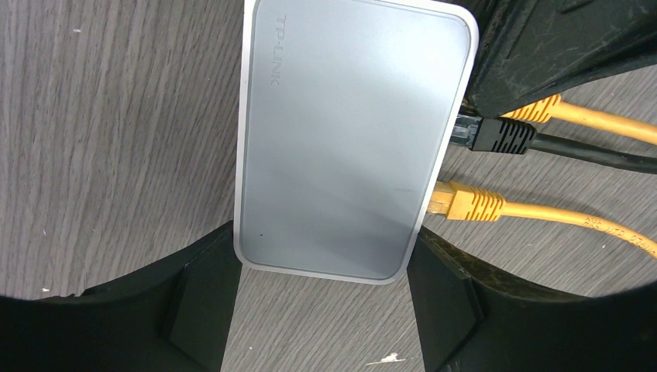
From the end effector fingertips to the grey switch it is 5.2cm.
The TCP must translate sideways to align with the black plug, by 6.8cm to the right.
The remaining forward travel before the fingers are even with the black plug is 1.1cm.
